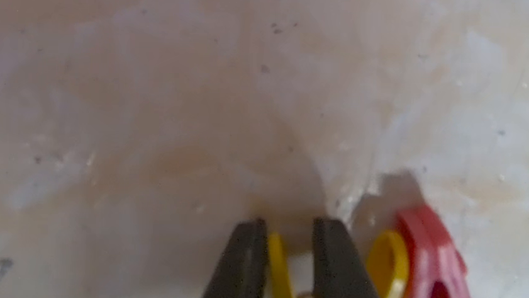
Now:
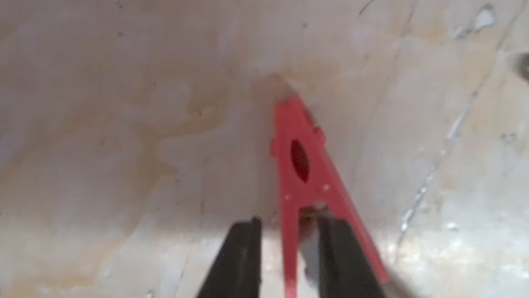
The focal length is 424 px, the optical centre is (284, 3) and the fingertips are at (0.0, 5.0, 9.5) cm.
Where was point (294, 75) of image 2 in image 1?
[467, 189]
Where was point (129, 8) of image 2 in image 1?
[288, 38]
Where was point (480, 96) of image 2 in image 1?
out of view
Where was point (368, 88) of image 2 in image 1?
out of view
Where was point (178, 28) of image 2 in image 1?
[345, 86]
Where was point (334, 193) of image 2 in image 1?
out of view
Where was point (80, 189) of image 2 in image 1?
[145, 257]
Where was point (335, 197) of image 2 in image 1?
out of view
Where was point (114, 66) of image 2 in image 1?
[242, 109]
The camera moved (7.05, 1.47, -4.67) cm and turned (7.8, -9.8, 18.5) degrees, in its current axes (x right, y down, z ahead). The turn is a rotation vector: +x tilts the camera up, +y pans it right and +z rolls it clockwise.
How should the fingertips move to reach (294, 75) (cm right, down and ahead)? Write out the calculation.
In image 1: (467, 189)
Lens distortion: small
Corrected for the turn = (467, 189) rotated by (-7.8, 9.8, -18.5) degrees = (648, 192)
Shift in x = 648 - 294 = 354 px
Pixels from centre = 648 - 284 = 364 px
Depth = (focal length * move right - pixels from centre * move ahead) / shift = (424 * 7.05 - 364 * (-4.67)) / 354 = (2989.2 - (-1699.88)) / 354 = 4689.08 / 354 = 13.2 cm
Right of the camera = (x - centre x) * depth / focal length = (294 - 284) * 13.2 / 424 = 0.3 cm
Down from the camera = (y - centre y) * depth / focal length = (75 - 3) * 13.2 / 424 = 2.2 cm
Offset = (right, down, depth) - fingertips = (0.3, 2.2, 13.2) - (0.0, 5.0, 9.5) = (0.3, -2.8, 3.7) cm
If I closed now, would that point be between the fingertips? no
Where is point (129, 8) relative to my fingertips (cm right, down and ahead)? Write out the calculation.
In image 1: (288, 38)
Lens distortion: small
Corrected for the turn = (288, 38) rotated by (-7.8, 9.8, -18.5) degrees = (382, 82)
Shift in x = 382 - 129 = 253 px
Pixels from centre = 382 - 284 = 98 px
Depth = (focal length * move right - pixels from centre * move ahead) / shift = (424 * 7.05 - 98 * (-4.67)) / 253 = (2989.2 - (-457.66)) / 253 = 3446.86 / 253 = 13.6 cm
Right of the camera = (x - centre x) * depth / focal length = (129 - 284) * 13.6 / 424 = -5.0 cm
Down from the camera = (y - centre y) * depth / focal length = (8 - 3) * 13.6 / 424 = 0.2 cm
Offset = (right, down, depth) - fingertips = (-5.0, 0.2, 13.6) - (0.0, 5.0, 9.5) = (-5.0, -4.8, 4.1) cm
If I closed now, would that point be between the fingertips? no
